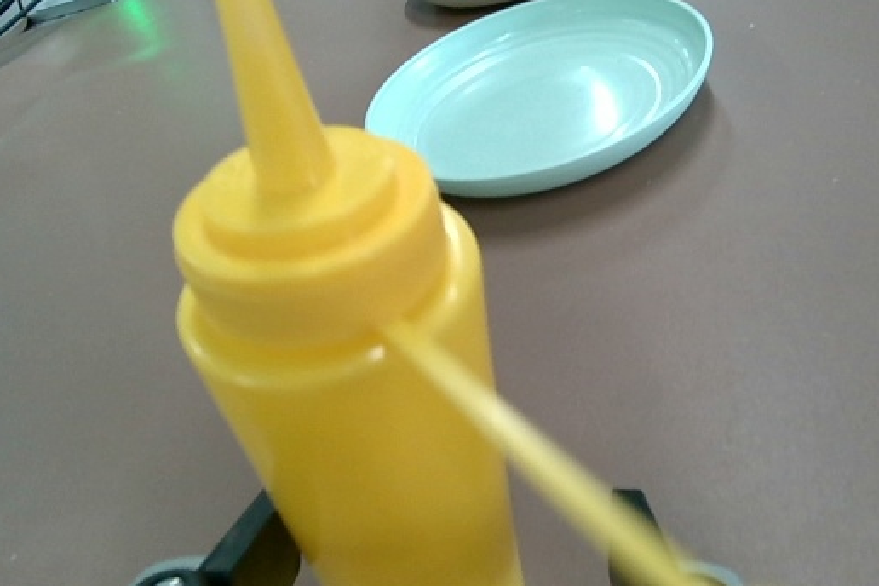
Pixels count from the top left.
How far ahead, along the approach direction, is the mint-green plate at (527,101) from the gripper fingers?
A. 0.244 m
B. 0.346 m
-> A. 0.244 m
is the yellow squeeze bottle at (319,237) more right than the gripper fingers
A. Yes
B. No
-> B. No
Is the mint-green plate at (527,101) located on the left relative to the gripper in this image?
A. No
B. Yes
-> A. No
